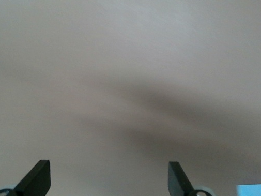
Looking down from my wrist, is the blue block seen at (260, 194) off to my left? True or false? False
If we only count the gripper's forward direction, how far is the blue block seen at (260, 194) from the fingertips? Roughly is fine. 0.18 m
